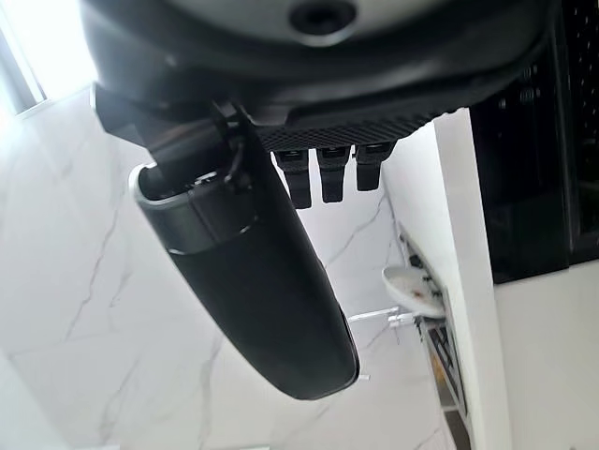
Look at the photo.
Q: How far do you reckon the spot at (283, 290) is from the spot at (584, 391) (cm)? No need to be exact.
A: 62
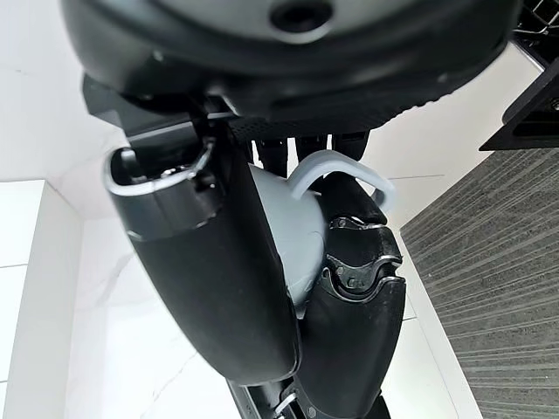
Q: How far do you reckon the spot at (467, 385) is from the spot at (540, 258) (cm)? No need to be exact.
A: 48
